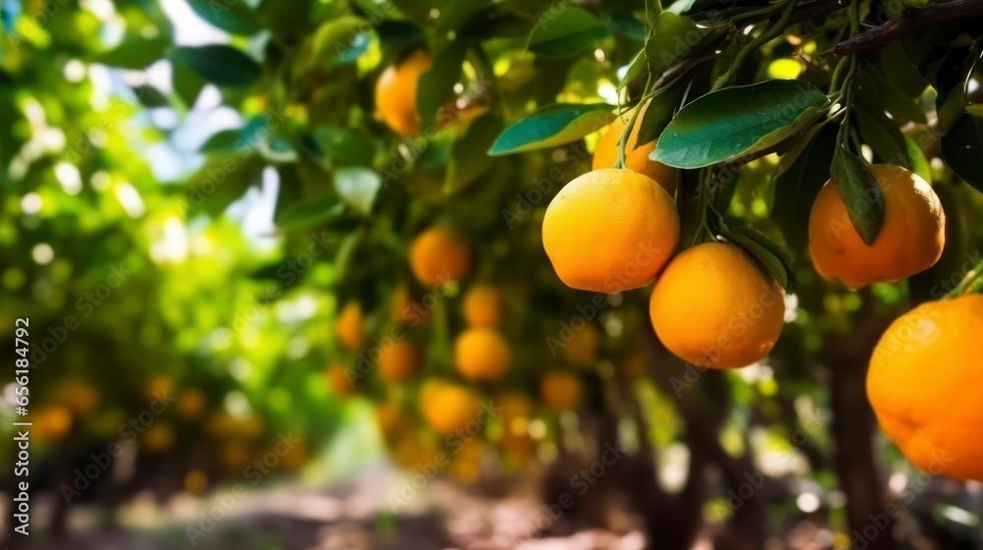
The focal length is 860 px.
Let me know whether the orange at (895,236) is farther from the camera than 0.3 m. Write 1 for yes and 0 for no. 1
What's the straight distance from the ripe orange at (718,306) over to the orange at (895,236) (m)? 0.117 m
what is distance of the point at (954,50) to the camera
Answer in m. 0.532 m
